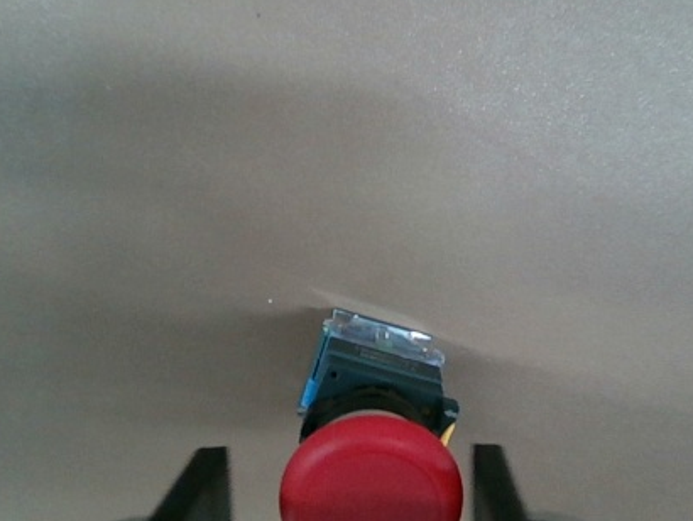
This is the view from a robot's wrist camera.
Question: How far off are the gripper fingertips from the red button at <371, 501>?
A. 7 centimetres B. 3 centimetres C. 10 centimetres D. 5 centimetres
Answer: B

